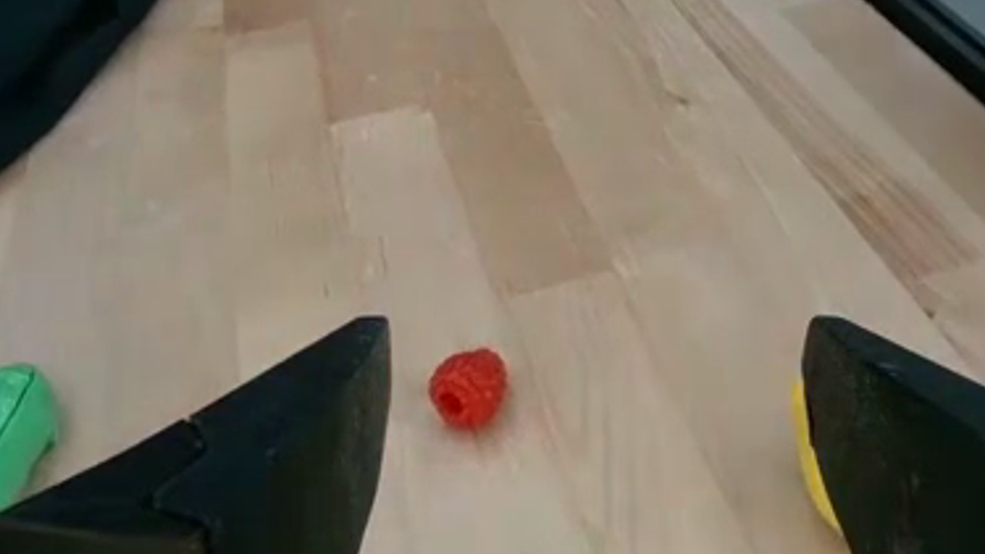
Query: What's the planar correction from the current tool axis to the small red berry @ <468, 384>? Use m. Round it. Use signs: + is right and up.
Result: [-0.03, -0.09]
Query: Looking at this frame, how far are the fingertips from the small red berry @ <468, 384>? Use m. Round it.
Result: 0.16
